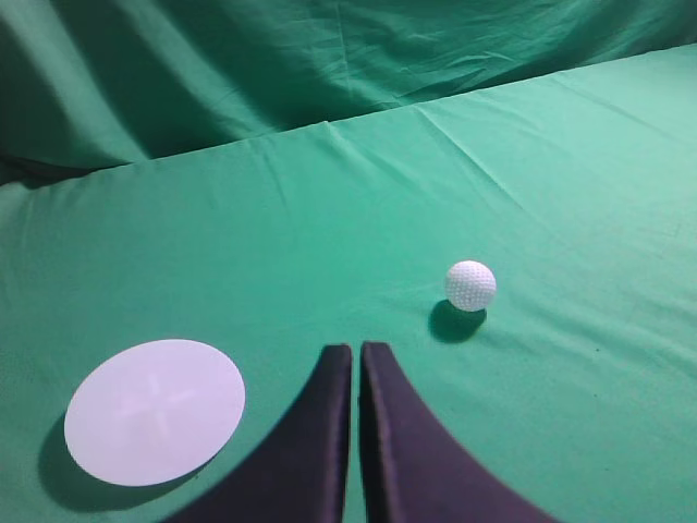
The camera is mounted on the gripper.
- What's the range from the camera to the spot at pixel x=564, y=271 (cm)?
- It's roughly 46.2 cm from the lens.
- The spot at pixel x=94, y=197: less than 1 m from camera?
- Yes
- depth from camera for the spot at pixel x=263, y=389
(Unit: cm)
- 39.1 cm.
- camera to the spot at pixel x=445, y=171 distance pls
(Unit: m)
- I'd estimate 0.616 m.
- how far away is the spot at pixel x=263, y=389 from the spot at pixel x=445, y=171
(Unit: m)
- 0.341 m or so.
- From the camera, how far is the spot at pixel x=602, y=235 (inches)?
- Roughly 19.5 in.
